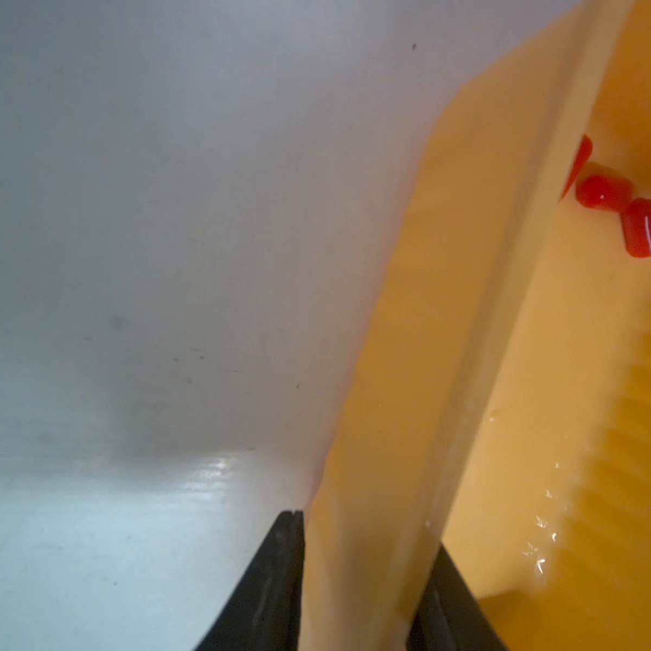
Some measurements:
- How far are the tips of the gripper jaws from the shallow yellow-orange plastic tray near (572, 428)? (in meters) Answer in JSON.
- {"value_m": 0.117}
